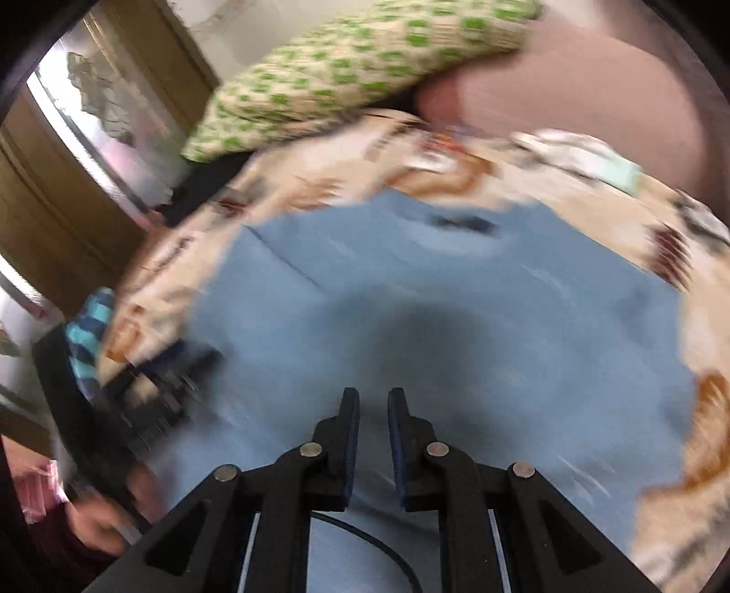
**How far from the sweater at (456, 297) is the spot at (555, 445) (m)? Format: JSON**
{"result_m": 0.125}

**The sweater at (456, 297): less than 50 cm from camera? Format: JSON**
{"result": true}

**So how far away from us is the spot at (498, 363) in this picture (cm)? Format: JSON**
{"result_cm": 16.7}

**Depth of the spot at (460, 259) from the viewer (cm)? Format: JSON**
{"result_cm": 21.9}

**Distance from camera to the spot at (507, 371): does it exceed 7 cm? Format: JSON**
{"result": true}

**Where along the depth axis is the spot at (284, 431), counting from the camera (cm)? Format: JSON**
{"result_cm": 18.0}

